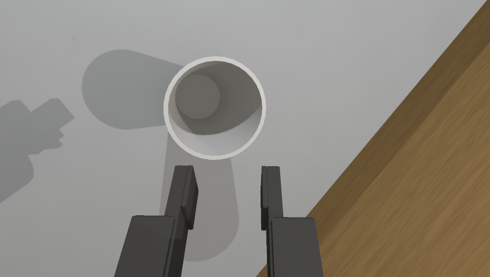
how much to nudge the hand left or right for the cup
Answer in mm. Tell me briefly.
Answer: About 27mm to the left, I think.
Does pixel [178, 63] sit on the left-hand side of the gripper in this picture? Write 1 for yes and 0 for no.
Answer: 1
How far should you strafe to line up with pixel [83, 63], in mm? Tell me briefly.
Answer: 144mm to the left to line up with pixel [83, 63].
